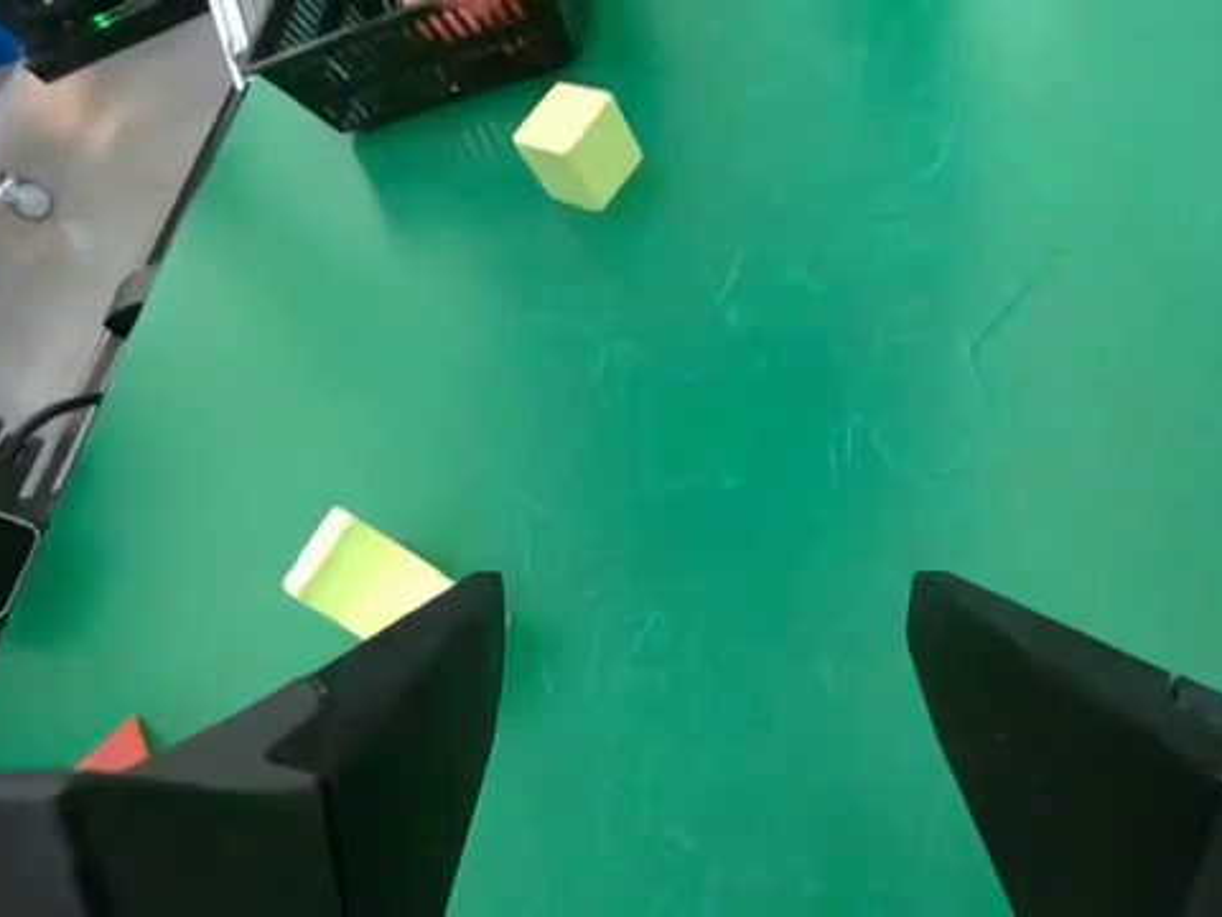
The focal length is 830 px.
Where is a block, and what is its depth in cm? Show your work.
Pixel: (576, 138)
Endpoints: (535, 107), (624, 180)
Apparent size = √((624 - 535)² + (180 - 107)²) = 115 px
Actual size ≈ 4.0 cm
Depth = focal length × actual size / apparent size = 830 × 4.0 / 115 = 28.9 cm
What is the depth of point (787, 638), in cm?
20.3
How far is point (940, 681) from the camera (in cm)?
9.7
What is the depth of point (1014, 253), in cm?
22.6
